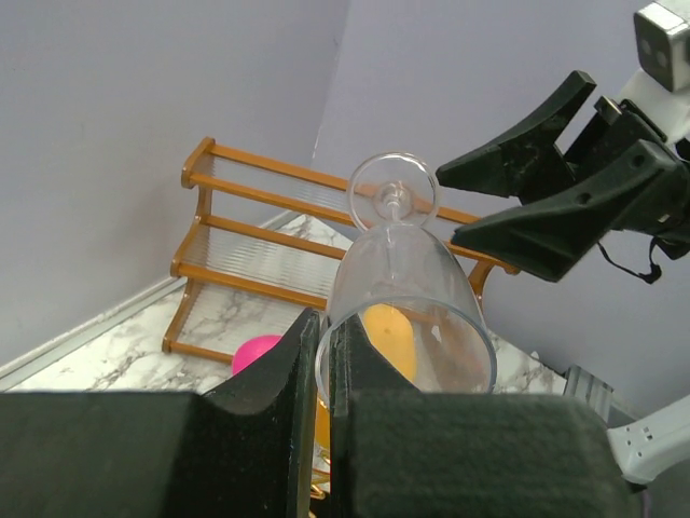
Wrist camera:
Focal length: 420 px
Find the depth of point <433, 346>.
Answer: Looking through the camera, point <433, 346> is about 0.165 m away.
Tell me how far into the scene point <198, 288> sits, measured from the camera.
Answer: Point <198, 288> appears at a camera distance of 0.780 m.
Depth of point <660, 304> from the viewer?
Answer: The camera sees point <660, 304> at a depth of 0.759 m.
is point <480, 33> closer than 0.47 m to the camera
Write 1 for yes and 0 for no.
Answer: 0
